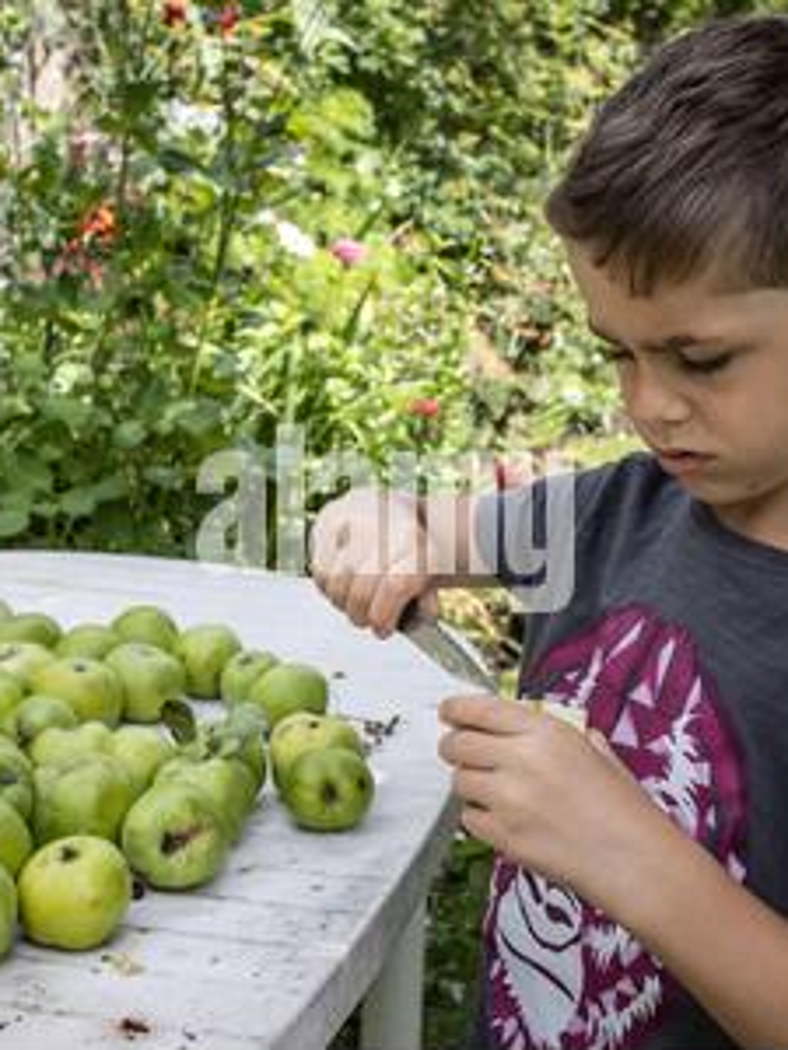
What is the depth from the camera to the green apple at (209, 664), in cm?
167.6
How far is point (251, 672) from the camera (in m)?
1.622
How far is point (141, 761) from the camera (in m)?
1.387
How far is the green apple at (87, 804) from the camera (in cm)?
128.3
